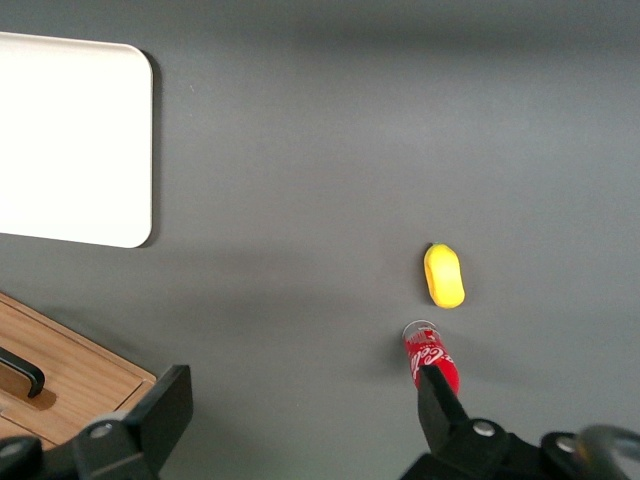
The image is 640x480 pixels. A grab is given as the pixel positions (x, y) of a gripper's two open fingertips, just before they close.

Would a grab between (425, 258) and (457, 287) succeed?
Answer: No

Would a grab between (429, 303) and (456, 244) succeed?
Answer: Yes

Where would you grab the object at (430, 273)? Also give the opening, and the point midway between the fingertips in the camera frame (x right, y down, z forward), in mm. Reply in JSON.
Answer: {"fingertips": [[418, 277], [463, 269]], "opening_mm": 59, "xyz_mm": [154, 43, 509]}

